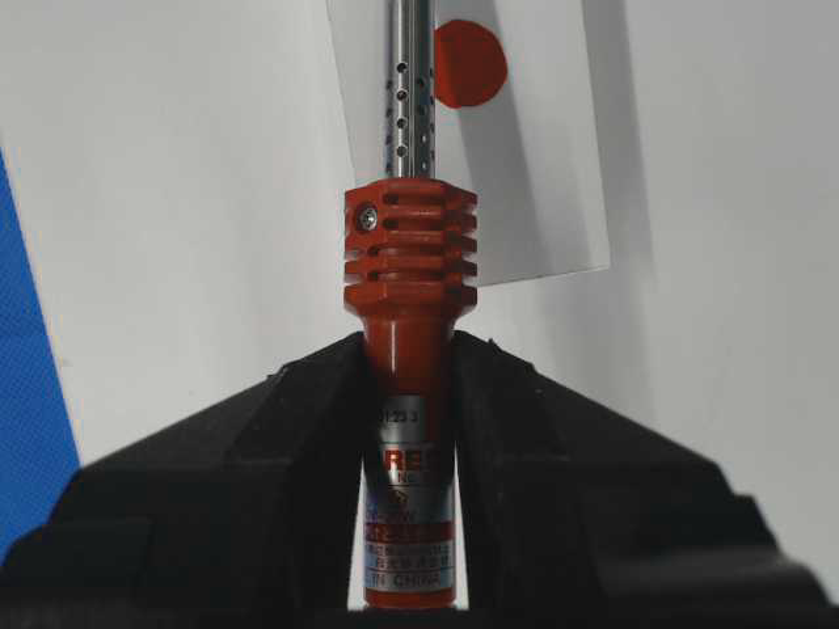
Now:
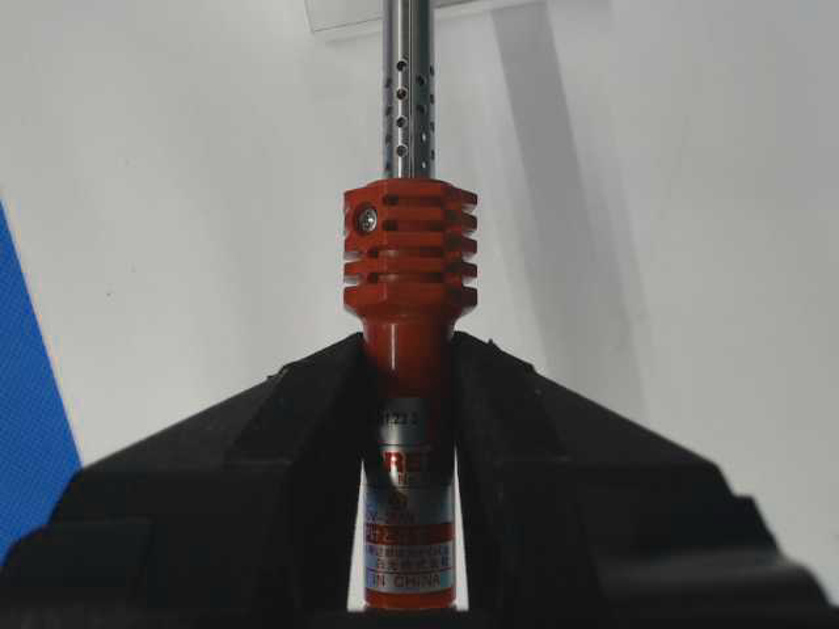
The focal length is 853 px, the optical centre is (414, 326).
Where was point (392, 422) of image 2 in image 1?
moved
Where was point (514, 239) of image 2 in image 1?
hidden
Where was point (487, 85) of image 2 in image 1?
[535, 334]
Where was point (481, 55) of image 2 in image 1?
[532, 307]
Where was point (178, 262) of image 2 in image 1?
hidden
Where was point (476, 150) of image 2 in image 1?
hidden
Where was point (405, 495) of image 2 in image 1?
moved
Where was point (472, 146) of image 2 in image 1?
hidden
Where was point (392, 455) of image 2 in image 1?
moved
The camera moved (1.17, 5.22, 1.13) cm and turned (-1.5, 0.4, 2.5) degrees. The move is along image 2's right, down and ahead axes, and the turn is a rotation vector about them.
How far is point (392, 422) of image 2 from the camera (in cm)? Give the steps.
Same point in image 1: it moved, so can't triangulate
Depth by eye ~ 14.4 cm
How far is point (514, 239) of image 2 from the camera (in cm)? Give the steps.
Same point in image 1: hidden, so can't triangulate
Depth by eye ~ 20.9 cm
